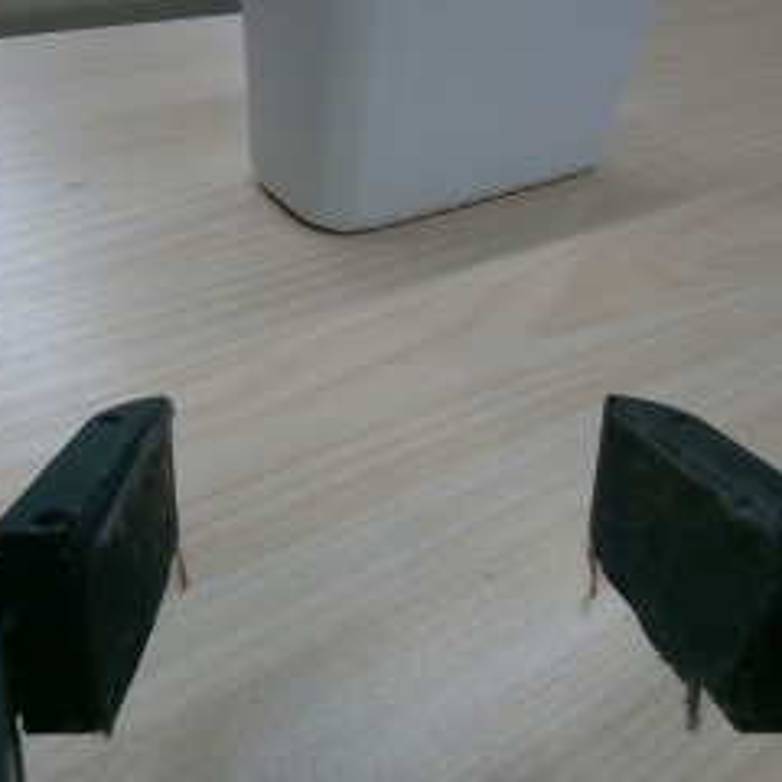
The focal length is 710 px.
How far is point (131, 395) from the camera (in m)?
0.180
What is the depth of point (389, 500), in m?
0.159
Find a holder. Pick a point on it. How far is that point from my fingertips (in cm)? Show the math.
Where the fingertips would meet: pixel (389, 438), depth ≈ 11.4 cm
Holder: pixel (438, 99), depth ≈ 22.4 cm
Ahead = object depth − fingertip depth = 22.4 − 11.4 = 11.0 cm
Right of the fingertips ≈ 2.5 cm
Down from the fingertips ≈ -10.0 cm
Distance = √(ahead² + right² + down²) = √(11.0² + 2.5² + (-10.0)²) = 15.1 cm
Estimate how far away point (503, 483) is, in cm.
16.4
